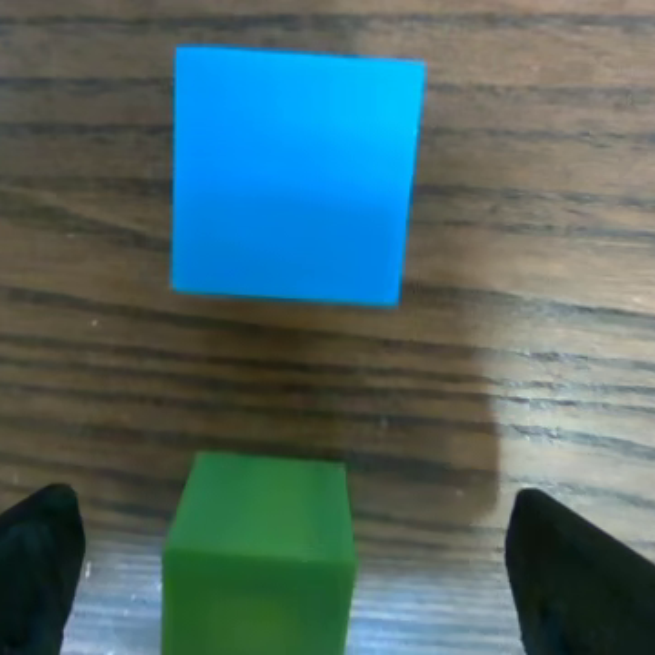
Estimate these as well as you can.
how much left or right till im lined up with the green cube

left by 0.4 cm

